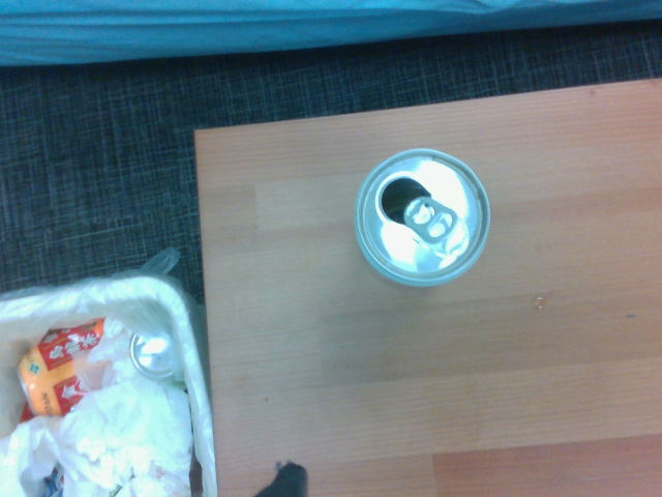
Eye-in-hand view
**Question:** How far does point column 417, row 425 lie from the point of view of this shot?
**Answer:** 0.385 metres

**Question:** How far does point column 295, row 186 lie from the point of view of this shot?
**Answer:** 0.410 metres

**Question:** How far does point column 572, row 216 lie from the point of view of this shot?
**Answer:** 0.397 metres

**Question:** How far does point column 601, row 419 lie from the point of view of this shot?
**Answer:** 0.379 metres

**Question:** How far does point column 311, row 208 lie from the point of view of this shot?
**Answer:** 0.408 metres

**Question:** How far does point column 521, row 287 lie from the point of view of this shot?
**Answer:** 0.393 metres

